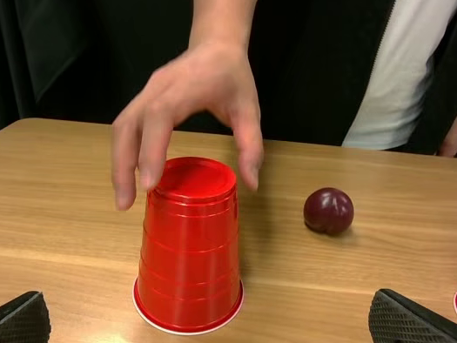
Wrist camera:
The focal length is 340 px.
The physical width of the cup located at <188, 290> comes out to 70 millimetres.
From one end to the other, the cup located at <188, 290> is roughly 136 millimetres.
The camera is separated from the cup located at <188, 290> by 245 millimetres.
